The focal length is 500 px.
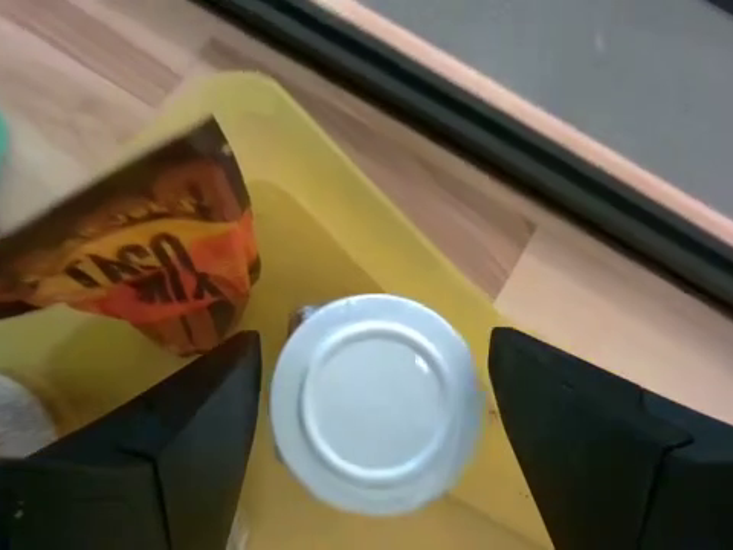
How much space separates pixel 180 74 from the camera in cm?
22.2

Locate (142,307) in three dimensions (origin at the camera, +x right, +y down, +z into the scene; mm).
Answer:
(-75, 11, 163)

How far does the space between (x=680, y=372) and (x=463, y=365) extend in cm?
16.6

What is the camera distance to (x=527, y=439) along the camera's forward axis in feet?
0.330

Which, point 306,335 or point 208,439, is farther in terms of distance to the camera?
point 306,335

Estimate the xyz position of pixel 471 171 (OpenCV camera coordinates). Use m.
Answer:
(0.047, -0.046, 0.226)

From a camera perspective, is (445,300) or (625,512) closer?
(625,512)

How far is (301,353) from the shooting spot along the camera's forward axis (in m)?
0.104

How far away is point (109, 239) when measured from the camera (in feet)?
0.377

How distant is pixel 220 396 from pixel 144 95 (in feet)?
0.625

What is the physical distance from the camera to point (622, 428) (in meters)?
0.072

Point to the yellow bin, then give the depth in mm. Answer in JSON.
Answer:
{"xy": [312, 214], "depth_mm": 219}

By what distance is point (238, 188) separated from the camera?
11.9 centimetres

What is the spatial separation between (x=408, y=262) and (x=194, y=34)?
0.144 meters

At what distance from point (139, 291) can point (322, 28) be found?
0.463 feet

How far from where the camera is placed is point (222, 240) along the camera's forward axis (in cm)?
13.3

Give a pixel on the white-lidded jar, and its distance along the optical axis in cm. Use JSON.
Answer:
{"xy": [376, 401], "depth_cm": 10.4}

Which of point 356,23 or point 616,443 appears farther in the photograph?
point 356,23

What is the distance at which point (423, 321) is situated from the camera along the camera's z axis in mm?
107
